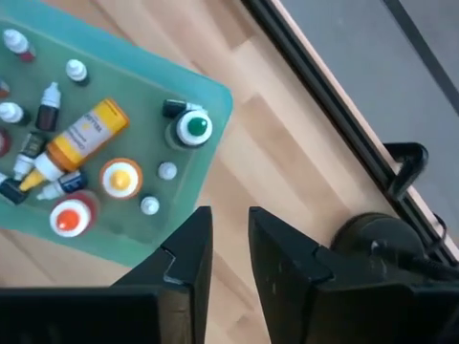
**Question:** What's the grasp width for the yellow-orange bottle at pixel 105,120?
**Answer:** A gripper closing on the yellow-orange bottle at pixel 105,120 needs an opening of about 3.3 centimeters.

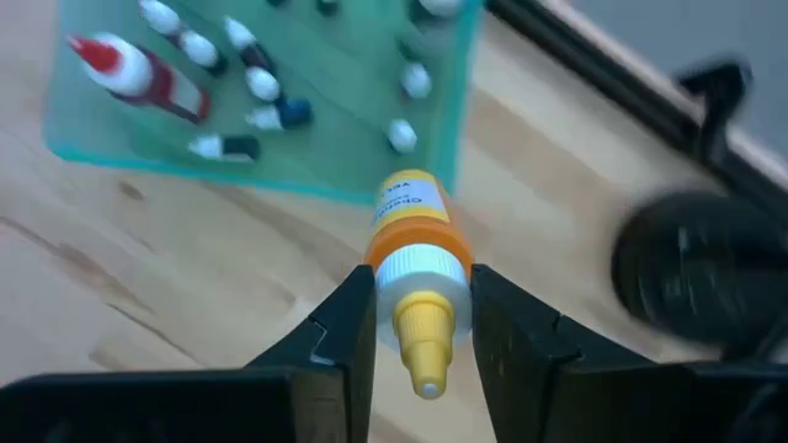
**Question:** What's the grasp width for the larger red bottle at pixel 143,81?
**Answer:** A gripper closing on the larger red bottle at pixel 143,81 needs an opening of about 3.1 centimeters.

